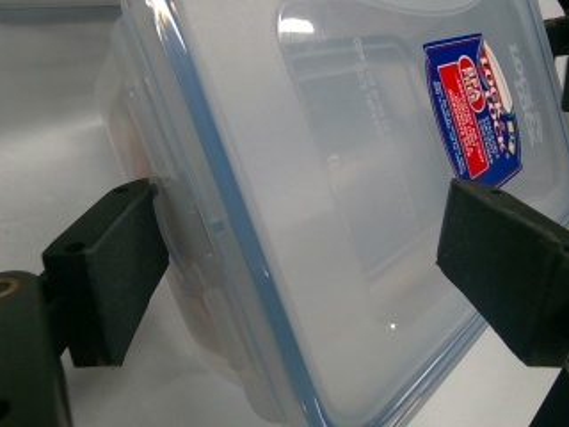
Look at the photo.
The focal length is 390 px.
How far away from the viewer does the spot at (121, 388) sit? No need to be exact.
Answer: 12 centimeters
the depth at the spot at (530, 235)? No need to be exact.
Answer: 8 centimeters
Does the spot at (560, 241) lie farther from the camera than the spot at (20, 184)? Yes or no?
Answer: no
